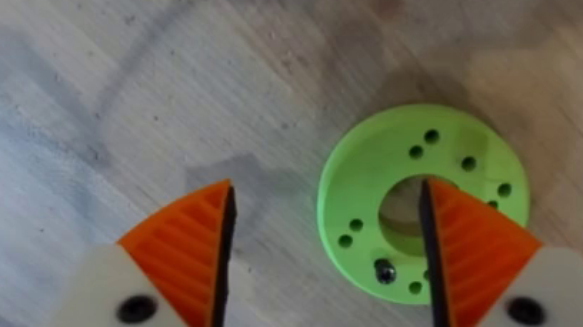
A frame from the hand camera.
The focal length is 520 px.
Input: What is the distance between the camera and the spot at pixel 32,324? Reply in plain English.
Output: Judging by eye, the spot at pixel 32,324 is 0.269 metres from the camera.
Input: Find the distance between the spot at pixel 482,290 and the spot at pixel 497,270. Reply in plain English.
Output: Taking depth into account, the spot at pixel 482,290 and the spot at pixel 497,270 are 0.011 metres apart.
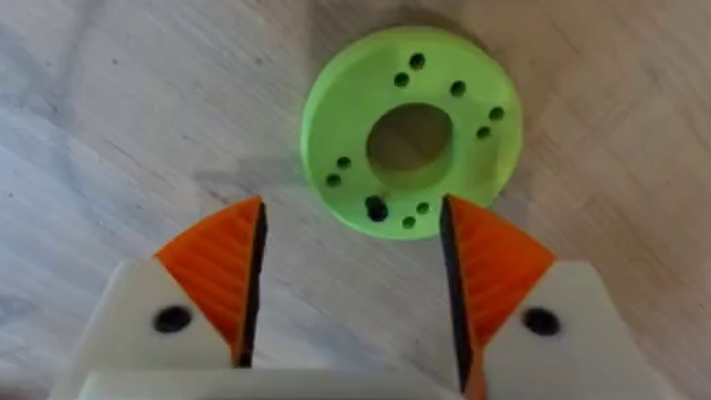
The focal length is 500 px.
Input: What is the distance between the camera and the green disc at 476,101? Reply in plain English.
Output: Judging by eye, the green disc at 476,101 is 0.190 metres from the camera.
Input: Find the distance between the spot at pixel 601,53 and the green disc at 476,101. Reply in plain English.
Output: Taking depth into account, the spot at pixel 601,53 and the green disc at 476,101 are 0.059 metres apart.
